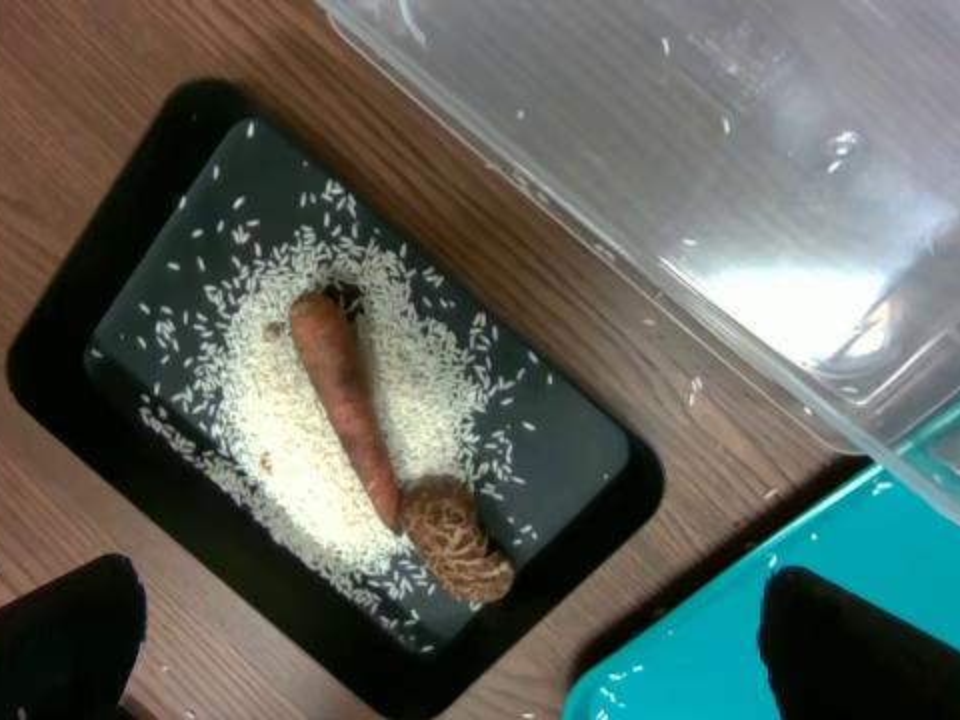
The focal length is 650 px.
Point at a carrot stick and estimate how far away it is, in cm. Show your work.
Location: (317, 319)
Endpoints: (306, 295), (397, 515)
Size in the image = sqrt((397 - 306)^2 + (515 - 295)^2) = 238 px
Actual size ≈ 11.4 cm
Depth = focal length * actual size / size in the image = 650 * 11.4 / 238 = 31.1 cm
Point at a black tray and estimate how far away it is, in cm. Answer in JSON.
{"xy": [85, 377], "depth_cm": 34.6}
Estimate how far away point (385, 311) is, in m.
0.31
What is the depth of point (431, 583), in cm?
33.7
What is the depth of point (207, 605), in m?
0.36
